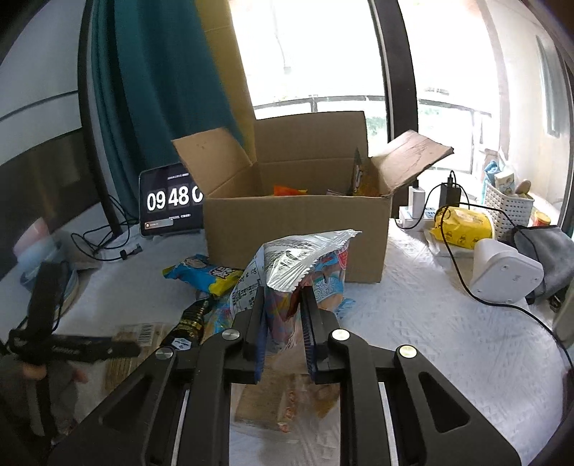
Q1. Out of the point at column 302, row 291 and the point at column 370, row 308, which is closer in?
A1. Comparing the point at column 302, row 291 and the point at column 370, row 308, the smaller distance from the camera belongs to the point at column 302, row 291.

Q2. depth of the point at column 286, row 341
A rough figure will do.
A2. Looking through the camera, the point at column 286, row 341 is about 11cm away.

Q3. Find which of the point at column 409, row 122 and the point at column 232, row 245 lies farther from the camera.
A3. Between the point at column 409, row 122 and the point at column 232, row 245, the object deeper in the scene is the point at column 409, row 122.

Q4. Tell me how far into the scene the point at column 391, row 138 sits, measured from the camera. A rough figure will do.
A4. Seen from the camera, the point at column 391, row 138 lies at a depth of 45cm.

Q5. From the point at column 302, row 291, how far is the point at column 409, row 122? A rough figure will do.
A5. The vector from the point at column 302, row 291 to the point at column 409, row 122 has a length of 50cm.

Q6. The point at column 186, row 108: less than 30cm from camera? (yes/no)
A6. No

